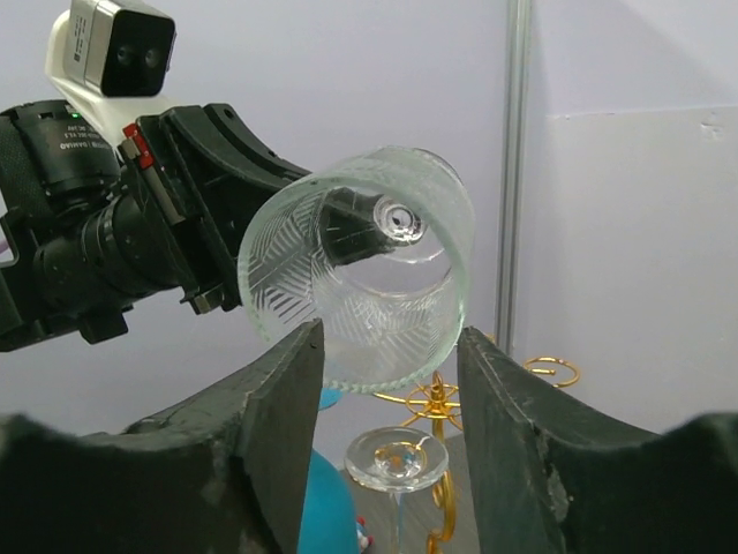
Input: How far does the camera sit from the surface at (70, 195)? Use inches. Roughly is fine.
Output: around 11 inches
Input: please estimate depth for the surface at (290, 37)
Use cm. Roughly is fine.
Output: around 76 centimetres
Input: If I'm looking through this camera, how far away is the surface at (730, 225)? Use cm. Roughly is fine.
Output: around 61 centimetres
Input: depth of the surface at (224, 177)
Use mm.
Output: around 240 millimetres
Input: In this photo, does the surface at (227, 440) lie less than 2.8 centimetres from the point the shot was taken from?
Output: no
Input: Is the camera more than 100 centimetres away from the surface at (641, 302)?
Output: no
